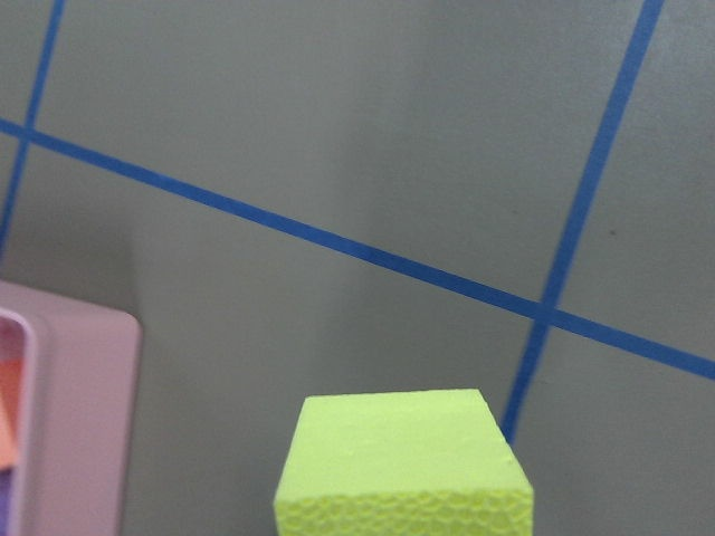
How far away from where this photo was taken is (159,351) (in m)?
0.39

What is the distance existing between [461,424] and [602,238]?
230mm

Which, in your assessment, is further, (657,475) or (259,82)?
(259,82)

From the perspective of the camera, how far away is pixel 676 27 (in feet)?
0.97

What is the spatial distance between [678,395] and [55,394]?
36.4 centimetres

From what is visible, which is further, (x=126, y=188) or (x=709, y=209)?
(x=126, y=188)

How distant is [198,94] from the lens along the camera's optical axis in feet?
1.26

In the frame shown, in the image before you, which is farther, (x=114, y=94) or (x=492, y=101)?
(x=114, y=94)

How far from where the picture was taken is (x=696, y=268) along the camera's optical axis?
0.966ft

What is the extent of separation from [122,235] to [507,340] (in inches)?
11.74

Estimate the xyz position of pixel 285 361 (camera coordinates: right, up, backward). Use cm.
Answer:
(-5.1, -6.7, -36.5)

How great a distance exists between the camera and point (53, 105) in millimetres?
422

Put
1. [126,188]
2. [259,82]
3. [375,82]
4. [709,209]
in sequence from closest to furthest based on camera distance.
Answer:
[709,209] → [375,82] → [259,82] → [126,188]

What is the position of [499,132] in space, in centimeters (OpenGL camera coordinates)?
(8.9, 8.4, -32.4)

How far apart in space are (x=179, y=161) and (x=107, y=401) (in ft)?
0.59

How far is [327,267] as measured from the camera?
35.6 cm

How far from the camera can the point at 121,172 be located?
1.318 ft

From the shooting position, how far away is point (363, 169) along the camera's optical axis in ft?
1.14

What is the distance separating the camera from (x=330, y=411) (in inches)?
5.24

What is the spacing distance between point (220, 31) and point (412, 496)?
37.3cm

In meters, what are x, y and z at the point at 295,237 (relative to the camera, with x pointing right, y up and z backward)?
(-0.044, 0.020, -0.362)

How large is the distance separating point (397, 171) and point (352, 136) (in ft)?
0.13

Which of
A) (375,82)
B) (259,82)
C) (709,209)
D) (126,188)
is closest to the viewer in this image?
(709,209)
